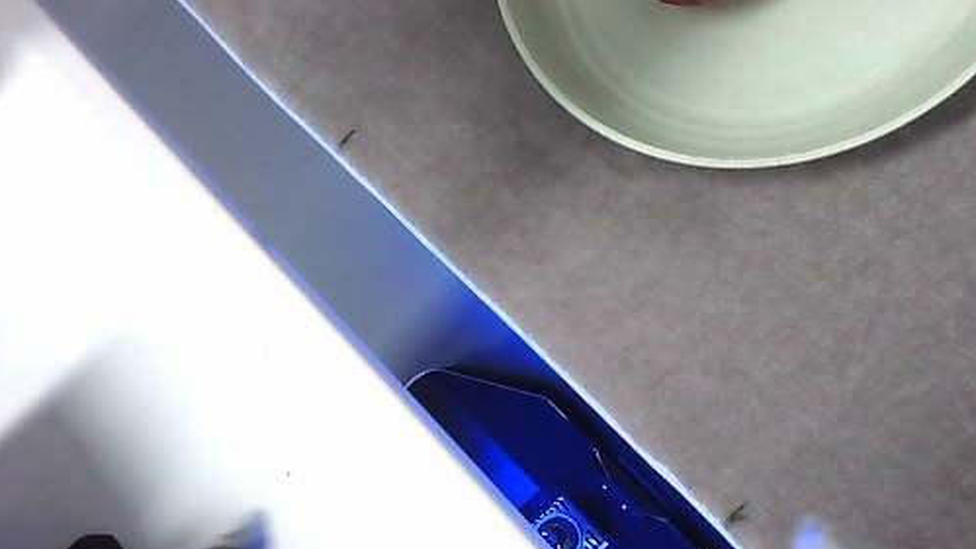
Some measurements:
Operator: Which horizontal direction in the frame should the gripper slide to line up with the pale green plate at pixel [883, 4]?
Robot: right
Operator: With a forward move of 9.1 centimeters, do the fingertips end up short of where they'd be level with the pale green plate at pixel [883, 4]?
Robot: yes
